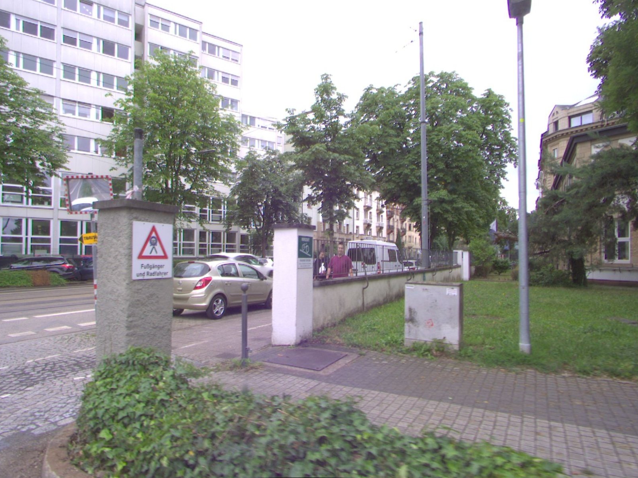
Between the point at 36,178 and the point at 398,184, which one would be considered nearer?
the point at 36,178

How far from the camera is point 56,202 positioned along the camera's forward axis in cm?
3054

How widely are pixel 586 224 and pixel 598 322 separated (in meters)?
8.62

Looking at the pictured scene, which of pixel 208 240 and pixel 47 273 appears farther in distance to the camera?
pixel 208 240

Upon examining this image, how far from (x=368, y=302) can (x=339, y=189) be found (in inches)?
339

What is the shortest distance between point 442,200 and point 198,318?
22750mm

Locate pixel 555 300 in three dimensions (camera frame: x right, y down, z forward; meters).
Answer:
(7.16, 1.81, 12.15)

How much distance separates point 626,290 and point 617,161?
5249mm

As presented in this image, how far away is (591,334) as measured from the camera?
687cm

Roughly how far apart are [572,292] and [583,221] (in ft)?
9.00

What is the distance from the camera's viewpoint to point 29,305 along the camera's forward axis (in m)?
11.5

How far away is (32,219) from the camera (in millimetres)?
29625

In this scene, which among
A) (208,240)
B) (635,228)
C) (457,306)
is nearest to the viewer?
(457,306)

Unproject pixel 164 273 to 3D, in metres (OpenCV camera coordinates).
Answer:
(-1.53, 0.33, 3.81)

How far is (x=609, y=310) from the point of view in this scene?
1028cm

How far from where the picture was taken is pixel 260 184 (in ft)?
139

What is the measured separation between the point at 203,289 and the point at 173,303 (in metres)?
5.82

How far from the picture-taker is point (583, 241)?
15.8m

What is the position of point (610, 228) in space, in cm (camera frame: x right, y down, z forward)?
(1095, -38, 1523)

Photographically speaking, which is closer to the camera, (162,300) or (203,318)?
(162,300)

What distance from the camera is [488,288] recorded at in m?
16.7

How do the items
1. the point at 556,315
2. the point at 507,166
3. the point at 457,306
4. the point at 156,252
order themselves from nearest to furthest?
the point at 156,252 → the point at 457,306 → the point at 556,315 → the point at 507,166

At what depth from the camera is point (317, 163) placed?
1556 cm
